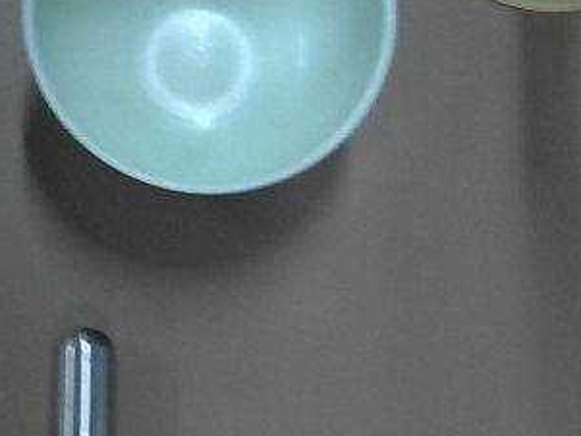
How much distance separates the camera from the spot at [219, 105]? 37.2 cm
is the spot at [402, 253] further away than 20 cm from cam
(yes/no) yes
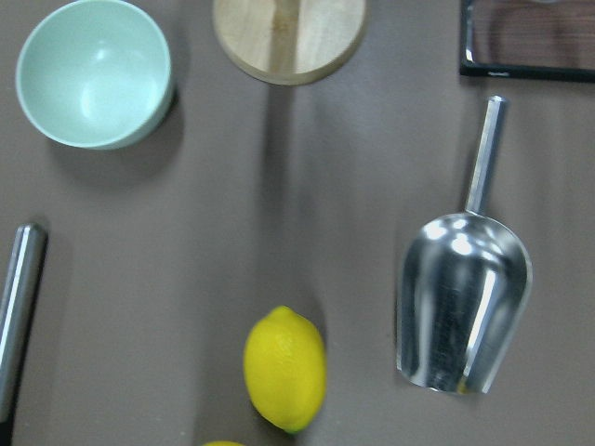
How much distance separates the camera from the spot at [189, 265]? 39.5 cm
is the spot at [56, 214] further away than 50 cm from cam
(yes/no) no
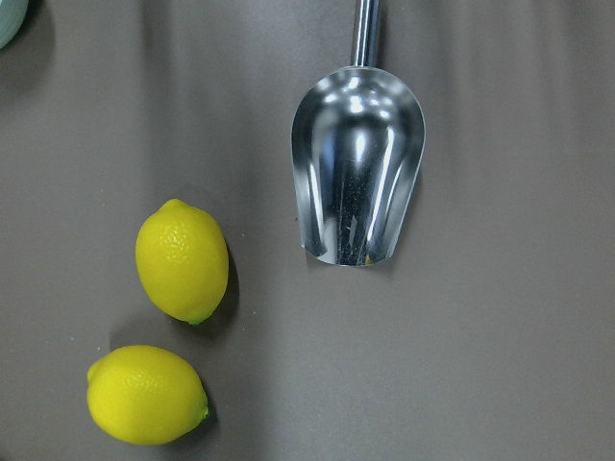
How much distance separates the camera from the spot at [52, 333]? 37.9 cm
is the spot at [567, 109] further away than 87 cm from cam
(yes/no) no
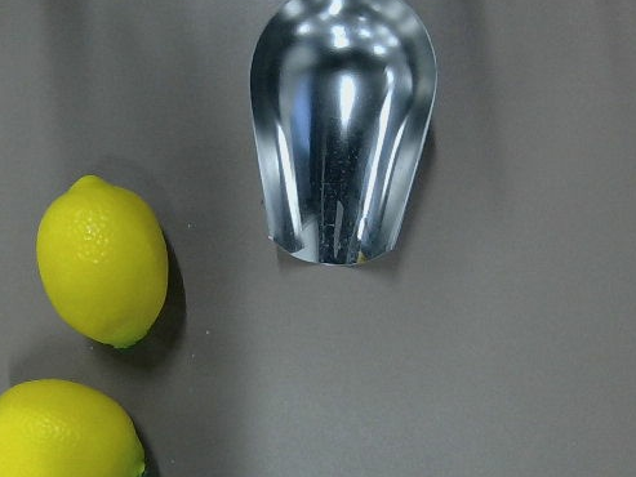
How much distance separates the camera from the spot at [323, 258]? 34.5 cm
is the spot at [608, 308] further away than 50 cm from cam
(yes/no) no
